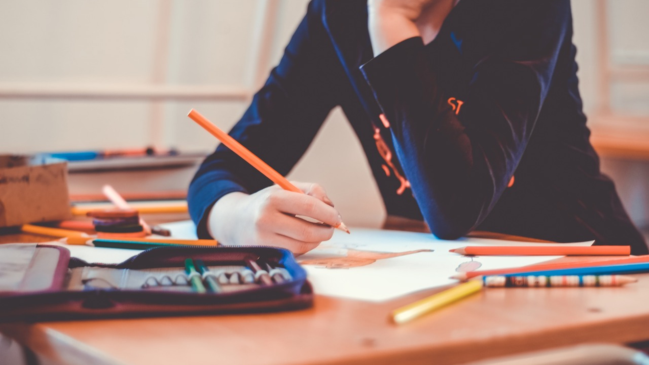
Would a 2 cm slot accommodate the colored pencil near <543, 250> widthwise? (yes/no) yes
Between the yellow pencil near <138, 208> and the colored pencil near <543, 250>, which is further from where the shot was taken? yellow pencil
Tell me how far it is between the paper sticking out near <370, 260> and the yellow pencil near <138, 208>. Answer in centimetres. 47.3
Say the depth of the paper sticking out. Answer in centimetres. 92.5
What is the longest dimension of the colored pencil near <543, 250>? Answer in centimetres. 17.0
